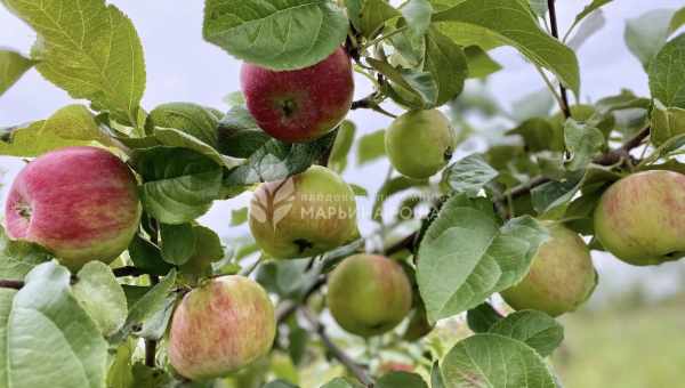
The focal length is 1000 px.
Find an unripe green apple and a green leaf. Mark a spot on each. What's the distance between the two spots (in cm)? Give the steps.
Unripe green apple: pixel (304, 215), depth ≈ 60.6 cm
Green leaf: pixel (473, 256), depth ≈ 53.7 cm
Offset in the image plane ≈ 9.6 cm
Depth offset = 60.6 - 53.7 = 6.9 cm
Total distance = √(offset in the image plane² + depth offset²) = √(9.6² + 6.9²) = 11.8 cm
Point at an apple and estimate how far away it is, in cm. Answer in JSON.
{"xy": [299, 97], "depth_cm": 54.8}
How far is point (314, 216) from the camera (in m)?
0.609
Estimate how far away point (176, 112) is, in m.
0.564
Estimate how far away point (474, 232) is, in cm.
55.4
